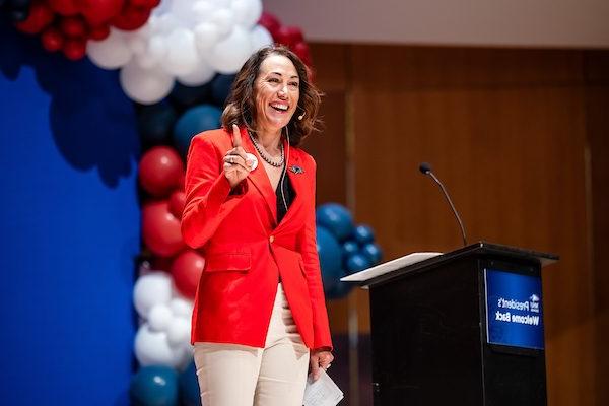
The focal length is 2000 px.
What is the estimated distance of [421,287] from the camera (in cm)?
632

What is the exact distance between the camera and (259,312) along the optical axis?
5.00 meters

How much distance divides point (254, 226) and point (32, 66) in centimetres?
439

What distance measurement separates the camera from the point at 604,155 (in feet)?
48.0

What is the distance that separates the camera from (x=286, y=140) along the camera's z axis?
18.4ft

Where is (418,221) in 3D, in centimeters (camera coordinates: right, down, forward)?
(84, 14, 1474)

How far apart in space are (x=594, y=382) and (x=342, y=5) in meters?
3.31

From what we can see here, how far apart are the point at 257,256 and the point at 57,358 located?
440 cm

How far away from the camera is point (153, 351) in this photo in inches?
385

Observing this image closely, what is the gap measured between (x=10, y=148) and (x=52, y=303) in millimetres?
769

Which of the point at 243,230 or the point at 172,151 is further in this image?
the point at 172,151

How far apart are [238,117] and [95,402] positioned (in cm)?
444

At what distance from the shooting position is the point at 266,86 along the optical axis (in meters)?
5.36

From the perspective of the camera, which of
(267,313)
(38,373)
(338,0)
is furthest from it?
(338,0)

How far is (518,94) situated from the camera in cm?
1481

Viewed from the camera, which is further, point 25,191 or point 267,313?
point 25,191

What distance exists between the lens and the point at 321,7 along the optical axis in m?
13.8

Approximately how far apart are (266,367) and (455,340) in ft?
3.77

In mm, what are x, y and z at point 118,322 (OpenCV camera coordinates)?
(-925, 592, 9906)

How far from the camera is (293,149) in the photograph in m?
5.62

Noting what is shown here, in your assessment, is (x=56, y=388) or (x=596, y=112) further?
(x=596, y=112)

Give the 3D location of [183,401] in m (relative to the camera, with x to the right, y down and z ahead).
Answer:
(-0.60, 0.97, 9.80)

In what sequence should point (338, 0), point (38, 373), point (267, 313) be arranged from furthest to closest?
1. point (338, 0)
2. point (38, 373)
3. point (267, 313)
